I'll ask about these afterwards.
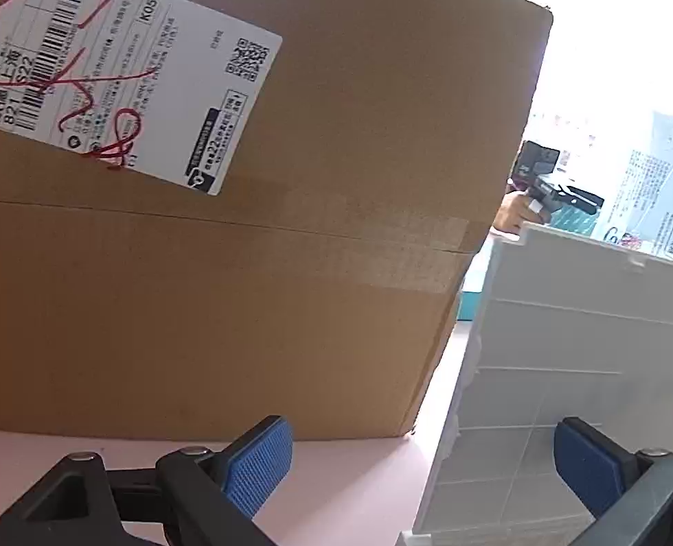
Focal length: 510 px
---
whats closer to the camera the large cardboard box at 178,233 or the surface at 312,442 large cardboard box at 178,233
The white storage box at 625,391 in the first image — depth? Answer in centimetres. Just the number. 15.0
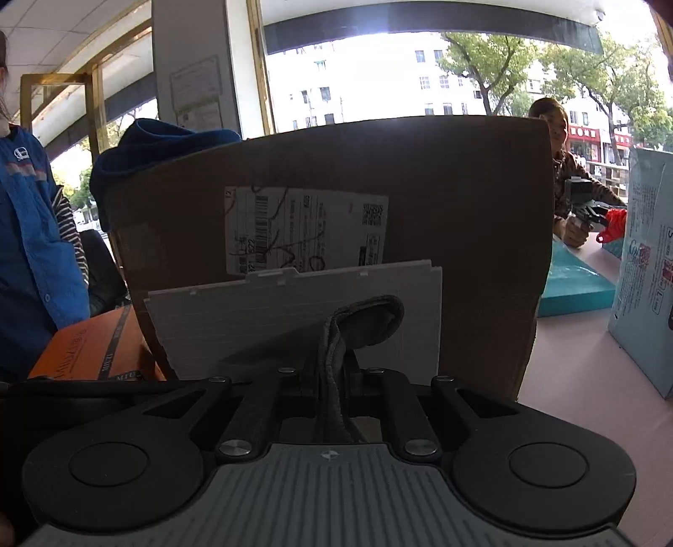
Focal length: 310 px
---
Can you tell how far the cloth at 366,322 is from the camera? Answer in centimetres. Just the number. 13.1
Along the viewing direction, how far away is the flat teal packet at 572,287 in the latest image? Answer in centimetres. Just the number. 41.7
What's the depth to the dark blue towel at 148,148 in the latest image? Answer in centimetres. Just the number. 23.1
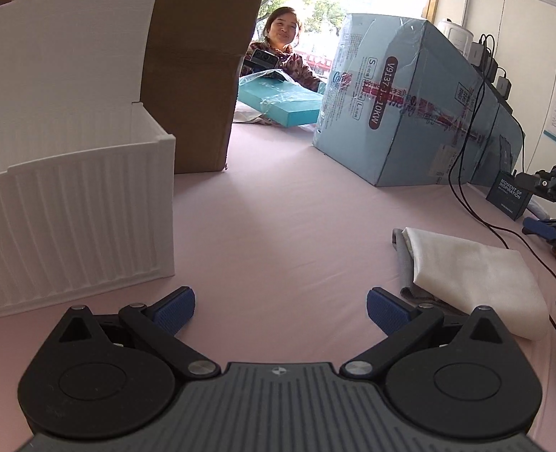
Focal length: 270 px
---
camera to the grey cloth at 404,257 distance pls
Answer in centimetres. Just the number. 22.3
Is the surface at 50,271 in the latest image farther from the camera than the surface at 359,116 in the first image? no
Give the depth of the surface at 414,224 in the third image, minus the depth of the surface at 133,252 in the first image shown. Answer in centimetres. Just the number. 9.2
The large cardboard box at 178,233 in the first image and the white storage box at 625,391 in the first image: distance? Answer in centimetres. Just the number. 19.6
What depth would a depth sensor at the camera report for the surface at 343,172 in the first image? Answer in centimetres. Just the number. 24.1
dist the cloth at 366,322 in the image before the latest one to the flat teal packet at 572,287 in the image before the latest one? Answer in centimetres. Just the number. 49.4
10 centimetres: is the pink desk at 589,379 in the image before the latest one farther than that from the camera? yes
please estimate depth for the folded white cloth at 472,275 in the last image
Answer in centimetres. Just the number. 19.7
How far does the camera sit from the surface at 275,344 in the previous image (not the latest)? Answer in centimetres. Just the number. 17.1
